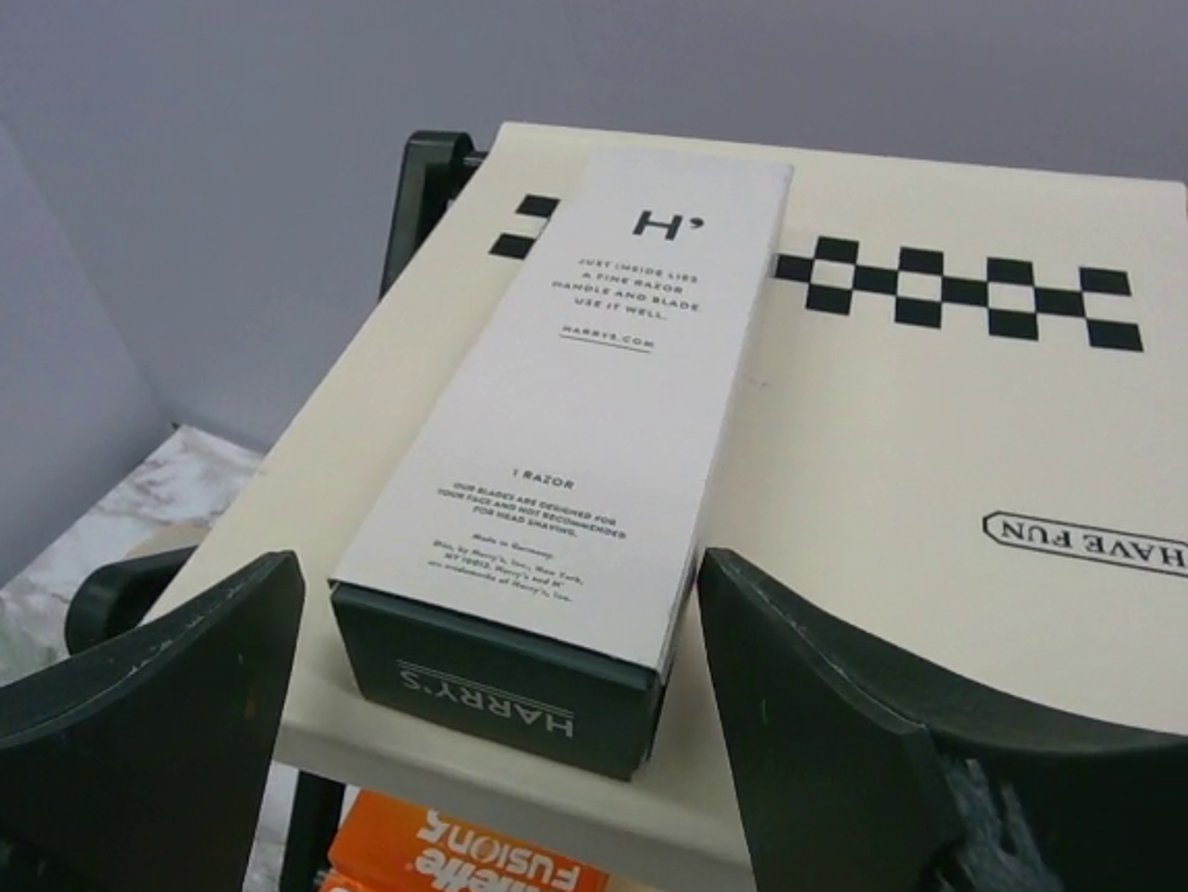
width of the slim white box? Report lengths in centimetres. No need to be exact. 5
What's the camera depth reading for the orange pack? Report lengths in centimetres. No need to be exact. 30
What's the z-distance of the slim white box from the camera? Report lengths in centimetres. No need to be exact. 13
